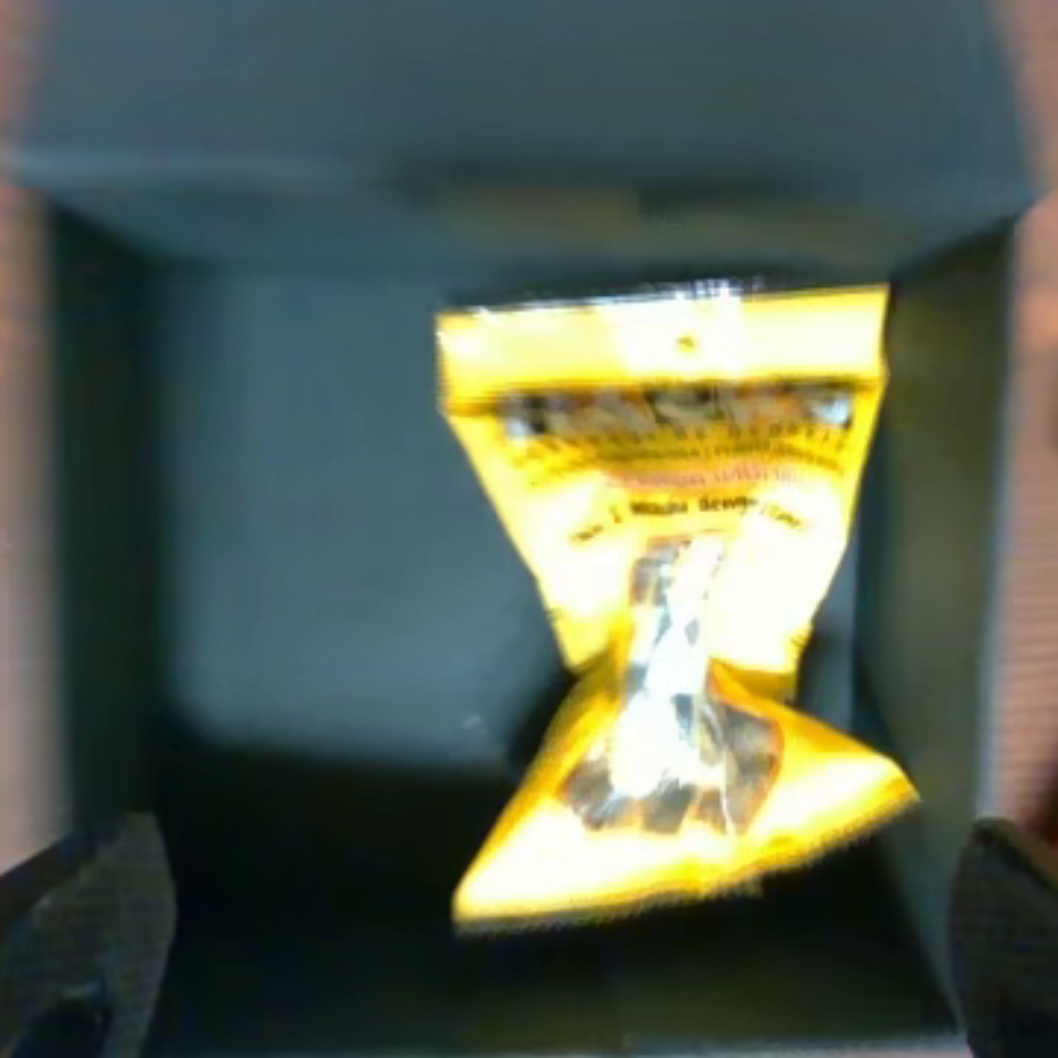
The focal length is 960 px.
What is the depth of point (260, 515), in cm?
25.9
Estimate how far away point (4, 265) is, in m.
0.247
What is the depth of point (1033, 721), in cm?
28.0
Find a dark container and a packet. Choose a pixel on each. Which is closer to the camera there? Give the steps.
Dark container: at (318, 166), depth ≈ 17.8 cm
Packet: at (656, 412), depth ≈ 23.8 cm
Depths: 17.8 < 23.8
Closer to the camera: dark container
